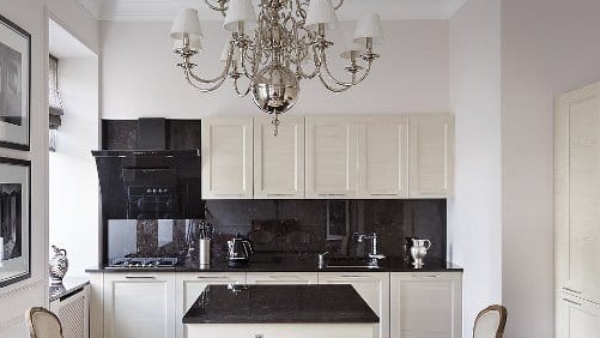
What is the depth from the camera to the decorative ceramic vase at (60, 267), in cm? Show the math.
Opposite edges: (56, 245), (56, 284)
True size parallel to the image plane ≈ 28.6 cm
Size in pixels = 284 − 245 = 39 px
Focal length ≈ 680 px
Depth = focal length × true size ÷ size in pixels = 680 × 28.6 ÷ 39 = 498.7 cm
